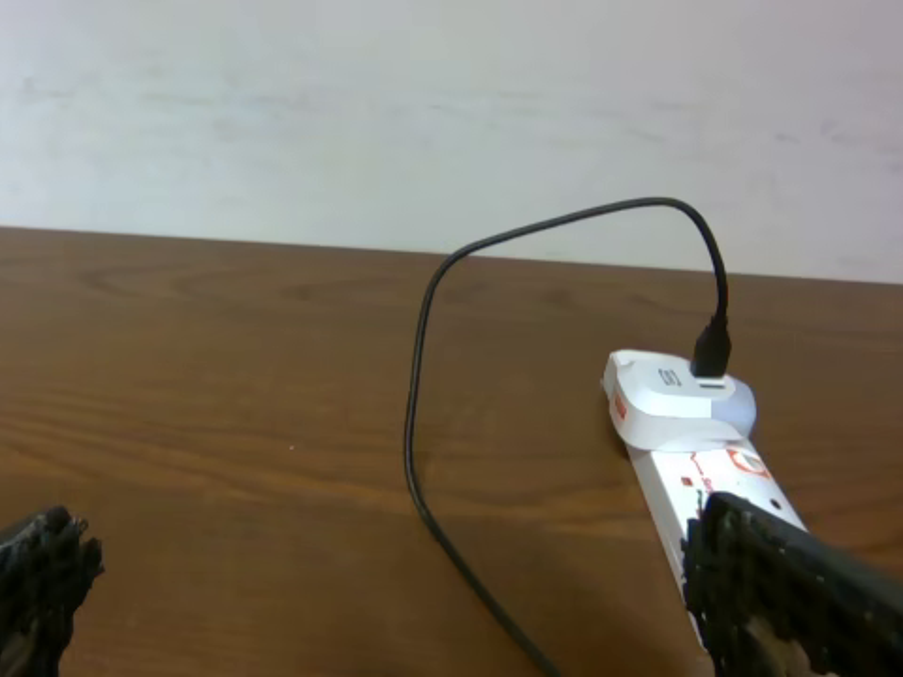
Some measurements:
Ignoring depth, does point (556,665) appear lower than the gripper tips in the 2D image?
Yes.
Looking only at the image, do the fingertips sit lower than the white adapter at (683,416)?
Yes.
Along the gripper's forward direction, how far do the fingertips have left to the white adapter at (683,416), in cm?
21 centimeters.
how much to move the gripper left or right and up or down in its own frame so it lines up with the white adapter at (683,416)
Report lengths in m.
0.16 meters right, 0.10 meters down.
